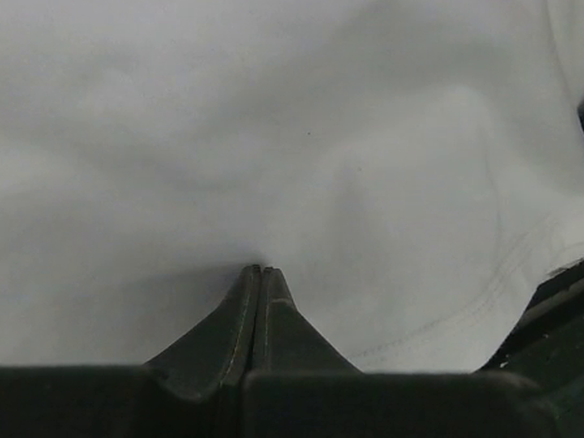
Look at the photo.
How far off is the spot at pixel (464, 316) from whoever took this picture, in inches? 7.4in or so.
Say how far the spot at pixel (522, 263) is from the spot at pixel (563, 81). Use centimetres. Roughly 6.7cm.
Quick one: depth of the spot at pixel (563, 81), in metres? 0.165m, roughly.
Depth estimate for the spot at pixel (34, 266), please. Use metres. Looks like 0.123m.
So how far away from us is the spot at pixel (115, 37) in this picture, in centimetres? About 11.1cm.
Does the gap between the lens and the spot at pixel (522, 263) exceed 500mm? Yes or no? no
